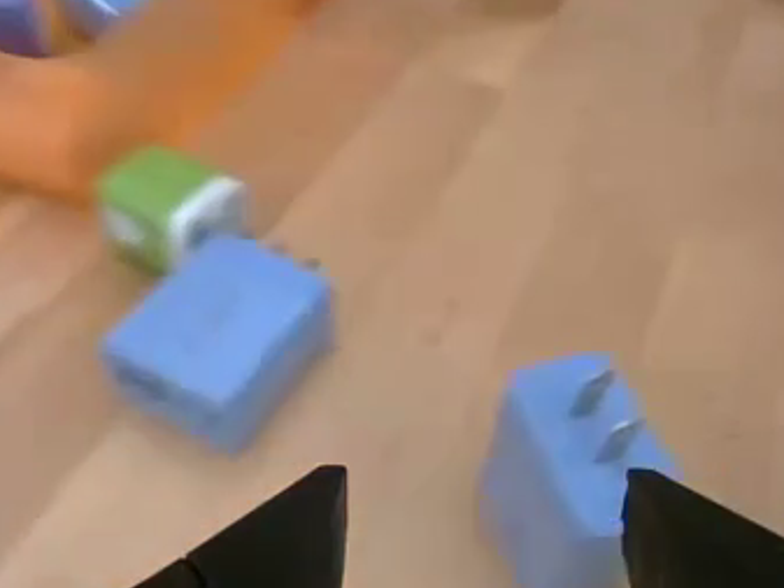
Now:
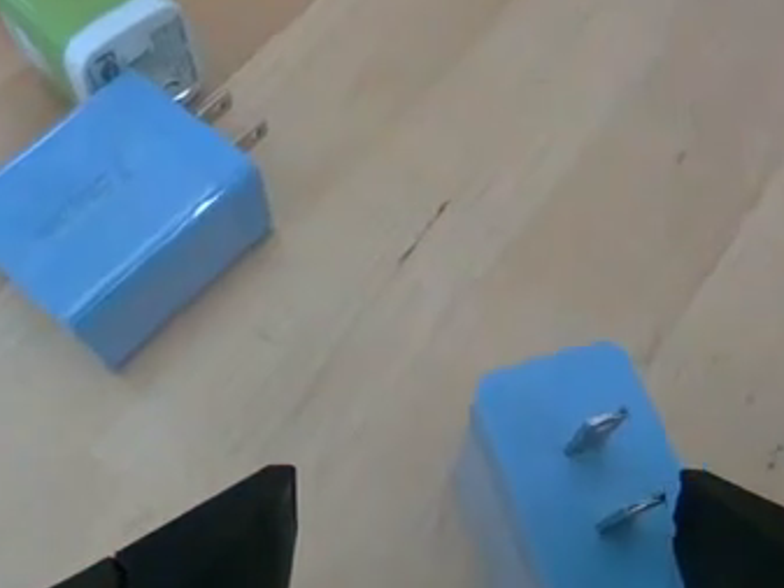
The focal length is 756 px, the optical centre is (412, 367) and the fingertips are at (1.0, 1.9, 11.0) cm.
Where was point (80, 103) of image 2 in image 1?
[176, 265]
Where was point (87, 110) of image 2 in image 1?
[195, 262]
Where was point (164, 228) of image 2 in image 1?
[278, 330]
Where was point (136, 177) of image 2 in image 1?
[245, 301]
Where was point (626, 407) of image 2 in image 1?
[612, 373]
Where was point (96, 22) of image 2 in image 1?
[186, 202]
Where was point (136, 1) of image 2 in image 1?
[210, 183]
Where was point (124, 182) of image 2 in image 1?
[237, 305]
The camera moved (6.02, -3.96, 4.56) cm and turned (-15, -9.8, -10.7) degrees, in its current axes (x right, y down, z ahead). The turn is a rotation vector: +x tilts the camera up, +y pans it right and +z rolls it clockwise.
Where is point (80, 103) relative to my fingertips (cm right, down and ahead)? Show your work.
Match in image 1: (176, 265)
Lens distortion: small
Corrected for the turn = (176, 265) rotated by (15, 9.8, 10.7) degrees = (342, 27)
Disparity in x = 342 − 80 = 262 px
Pixels from centre = 342 − 412 = -70 px
Depth = (focal length × move right − pixels from centre × move ahead) ÷ disparity = (756 × 6.02 − (-70) × 4.56) ÷ 262 = (4551.12 − (-319.2)) ÷ 262 = 4870.32 ÷ 262 = 18.6 cm
Right of the camera = (x − centre x) × depth ÷ focal length = (80 − 412) × 18.6 ÷ 756 = -8.2 cm
Down from the camera = (y − centre y) × depth ÷ focal length = (103 − 367) × 18.6 ÷ 756 = -6.5 cm
Offset = (right, down, depth) − fingertips = (-8.2, -6.5, 18.6) − (1.0, 1.9, 11.0) = (-9.2, -8.4, 7.6) cm
If I closed now, would that point be between the fingertips? no
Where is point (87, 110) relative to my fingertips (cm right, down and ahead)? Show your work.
Match in image 1: (195, 262)
Lens distortion: small
Corrected for the turn = (195, 262) rotated by (15, 9.8, 10.7) degrees = (361, 26)
Disparity in x = 361 − 87 = 274 px
Pixels from centre = 361 − 412 = -51 px
Depth = (focal length × move right − pixels from centre × move ahead) ÷ disparity = (756 × 6.02 − (-51) × 4.56) ÷ 274 = (4551.12 − (-232.56)) ÷ 274 = 4783.68 ÷ 274 = 17.5 cm
Right of the camera = (x − centre x) × depth ÷ focal length = (87 − 412) × 17.5 ÷ 756 = -7.5 cm
Down from the camera = (y − centre y) × depth ÷ focal length = (110 − 367) × 17.5 ÷ 756 = -5.9 cm
Offset = (right, down, depth) − fingertips = (-7.5, -5.9, 17.5) − (1.0, 1.9, 11.0) = (-8.5, -7.8, 6.5) cm
If I closed now, would that point be between the fingertips? no
